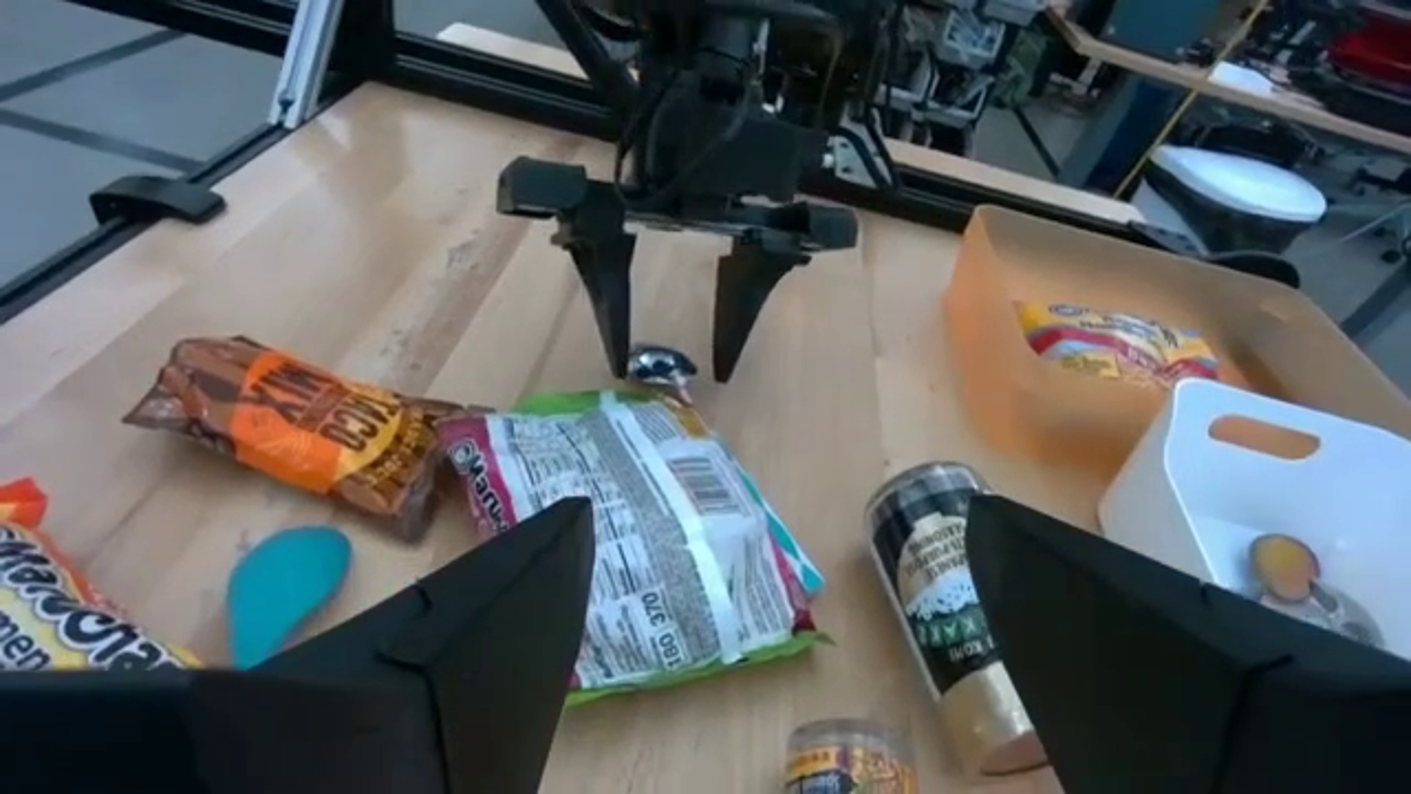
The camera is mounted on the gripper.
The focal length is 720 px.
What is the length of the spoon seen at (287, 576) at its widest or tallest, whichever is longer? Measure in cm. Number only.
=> 5.2
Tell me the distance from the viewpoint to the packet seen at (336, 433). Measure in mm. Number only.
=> 288
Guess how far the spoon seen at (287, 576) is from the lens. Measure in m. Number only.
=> 0.251
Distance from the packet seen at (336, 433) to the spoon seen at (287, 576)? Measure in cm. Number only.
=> 6.2
